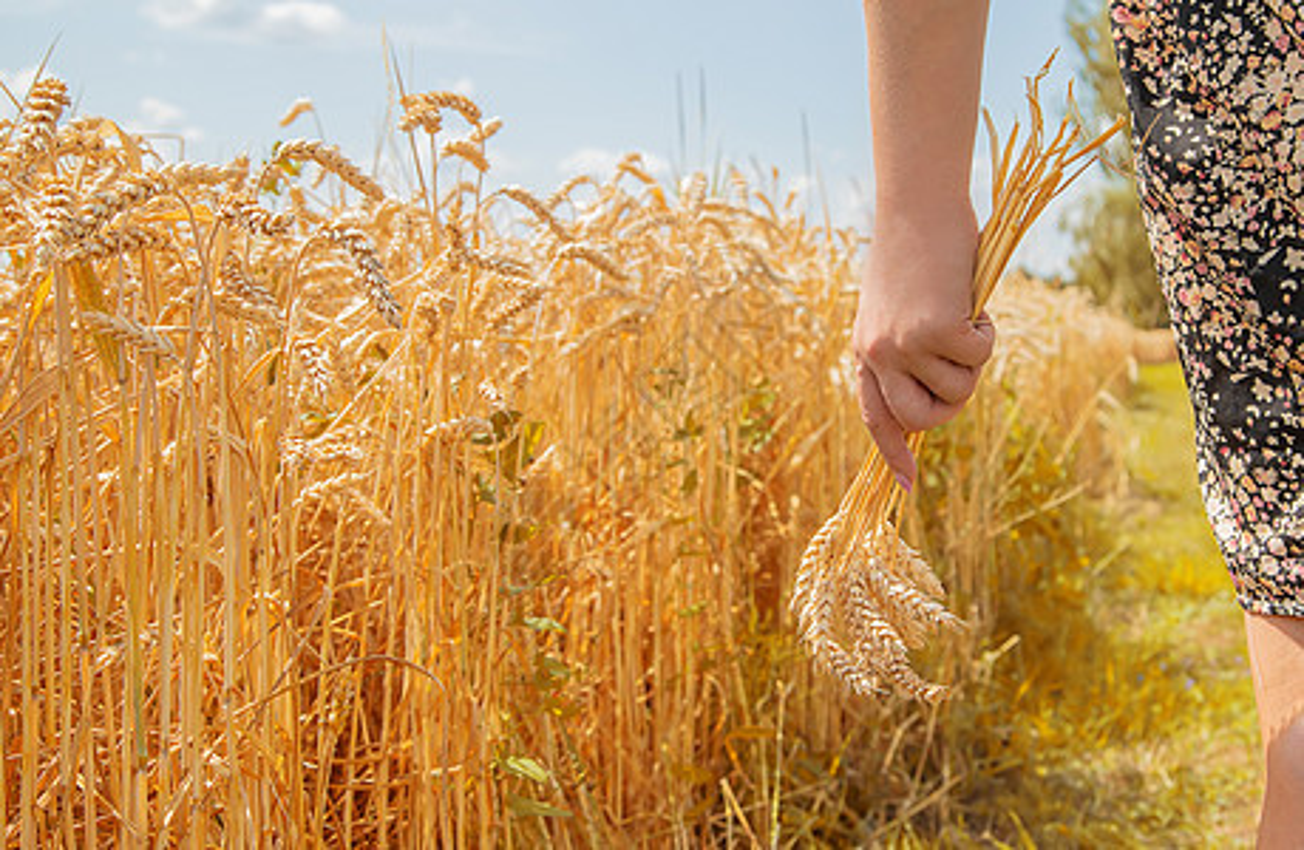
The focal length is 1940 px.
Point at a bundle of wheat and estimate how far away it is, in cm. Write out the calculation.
Pixel: (860, 534)
Endpoints: (837, 675), (1047, 63)
Size in the image = sqrt((1047 - 837)^2 + (675 - 63)^2) = 647 px
Actual size ≈ 36.0 cm
Depth = focal length * actual size / size in the image = 1940 * 36.0 / 647 = 107.9 cm
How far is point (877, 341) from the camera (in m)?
0.978
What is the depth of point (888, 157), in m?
0.976
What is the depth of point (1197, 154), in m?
0.991
